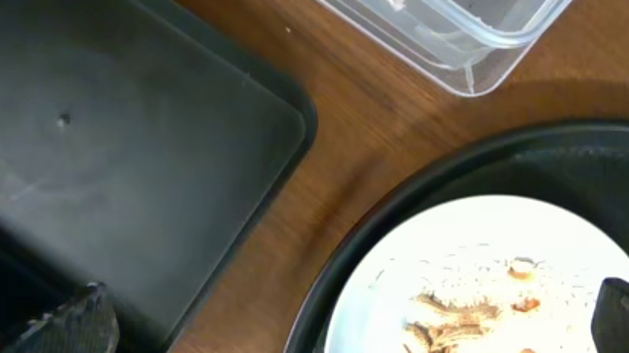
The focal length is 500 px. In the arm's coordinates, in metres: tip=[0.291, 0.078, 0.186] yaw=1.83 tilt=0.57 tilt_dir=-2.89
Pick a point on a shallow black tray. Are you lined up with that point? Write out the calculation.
Shallow black tray: at (92, 139)
Spot straight below the gripper: (354, 230)
Offset right in the image: about -0.156 m
Offset up in the image: about 0.050 m
Image right, in the arm's axes = (cos(yaw), sin(yaw)) = (cos(1.83), sin(1.83)) = (-0.256, 0.967)
Image up, in the arm's axes = (-sin(yaw), cos(yaw)) = (-0.967, -0.256)
Move = offset right * image right + offset up * image up = -0.156 * (-0.256, 0.967) + 0.050 * (-0.967, -0.256) = (-0.008, -0.164) m
Goal = tip + move = (0.291, 0.078) + (-0.008, -0.164) = (0.283, -0.086) m
Distance to move = sqrt((-0.008)^2 + (-0.164)^2) = 0.164 m
Lined up (within 0.02 m)? 0.164 >= 0.02, so no
